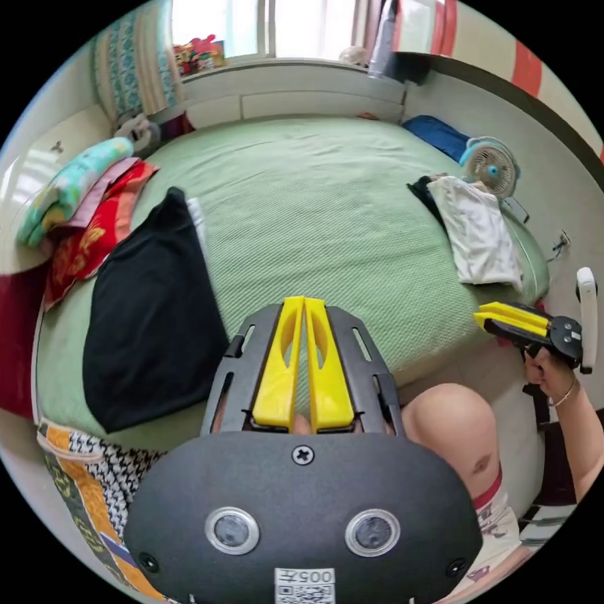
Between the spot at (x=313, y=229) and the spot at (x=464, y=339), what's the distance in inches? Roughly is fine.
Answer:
16 in.
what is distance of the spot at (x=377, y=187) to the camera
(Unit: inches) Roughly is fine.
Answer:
19 in.
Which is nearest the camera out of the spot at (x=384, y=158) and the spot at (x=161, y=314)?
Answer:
The spot at (x=161, y=314).
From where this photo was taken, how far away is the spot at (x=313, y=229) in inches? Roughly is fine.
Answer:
16 in.
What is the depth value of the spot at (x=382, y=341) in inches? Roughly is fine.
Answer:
12 in.
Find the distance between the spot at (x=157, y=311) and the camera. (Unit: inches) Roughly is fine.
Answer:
10 in.
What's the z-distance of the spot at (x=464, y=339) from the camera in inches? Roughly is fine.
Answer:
12 in.
